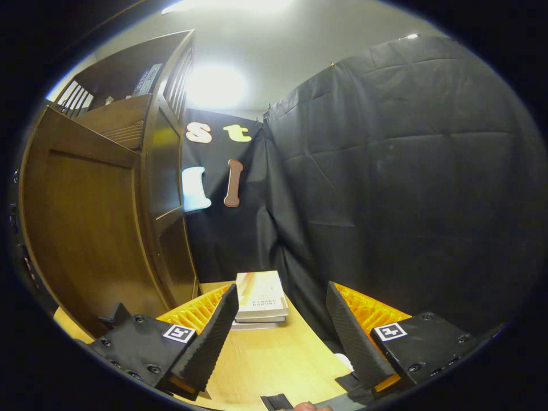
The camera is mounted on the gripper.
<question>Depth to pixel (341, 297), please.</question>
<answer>10.7cm</answer>
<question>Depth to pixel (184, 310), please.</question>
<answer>8.8cm</answer>
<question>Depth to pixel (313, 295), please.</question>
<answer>94.6cm</answer>
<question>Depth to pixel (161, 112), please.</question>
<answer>31.3cm</answer>
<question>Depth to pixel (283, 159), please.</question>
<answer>111.6cm</answer>
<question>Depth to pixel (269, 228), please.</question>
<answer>116.4cm</answer>
